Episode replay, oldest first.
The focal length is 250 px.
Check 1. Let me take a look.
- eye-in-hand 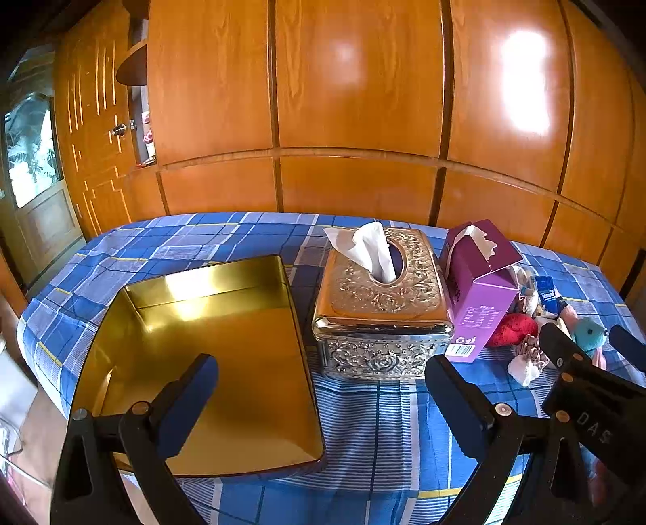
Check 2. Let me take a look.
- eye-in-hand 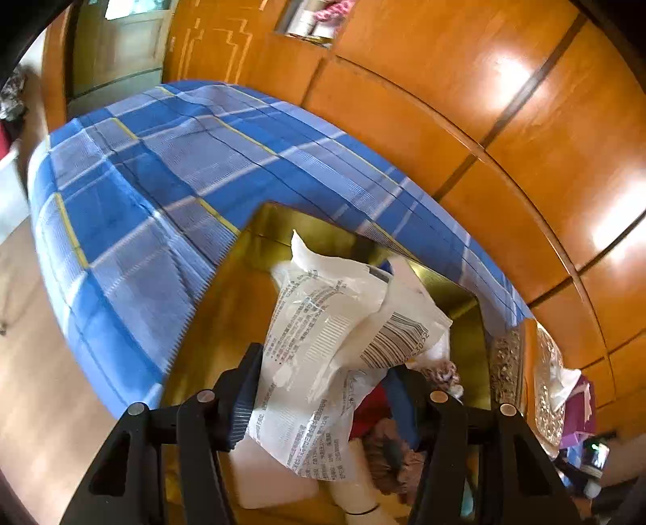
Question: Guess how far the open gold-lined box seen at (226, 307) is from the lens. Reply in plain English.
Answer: The open gold-lined box seen at (226, 307) appears at a camera distance of 20.6 cm.

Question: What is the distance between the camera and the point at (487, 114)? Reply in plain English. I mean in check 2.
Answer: The point at (487, 114) appears at a camera distance of 30.7 cm.

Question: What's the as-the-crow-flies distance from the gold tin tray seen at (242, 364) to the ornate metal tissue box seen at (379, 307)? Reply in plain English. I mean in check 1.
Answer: The estimated distance from the ornate metal tissue box seen at (379, 307) to the gold tin tray seen at (242, 364) is 17.3 cm.

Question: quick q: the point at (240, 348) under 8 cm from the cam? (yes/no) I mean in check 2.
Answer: no

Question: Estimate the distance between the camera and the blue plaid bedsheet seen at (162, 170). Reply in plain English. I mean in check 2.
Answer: The blue plaid bedsheet seen at (162, 170) has a depth from the camera of 25.1 cm.

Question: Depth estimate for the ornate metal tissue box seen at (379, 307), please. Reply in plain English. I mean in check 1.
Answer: Relative to the camera, the ornate metal tissue box seen at (379, 307) sits at a depth of 19.1 cm.

